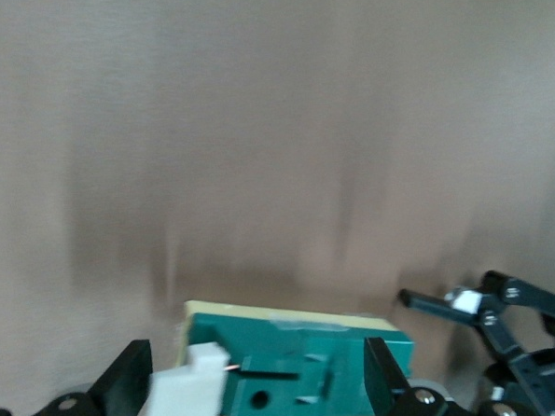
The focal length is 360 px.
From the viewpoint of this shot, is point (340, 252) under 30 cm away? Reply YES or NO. YES
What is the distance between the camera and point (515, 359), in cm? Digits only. 19.1
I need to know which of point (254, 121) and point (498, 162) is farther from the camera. point (498, 162)
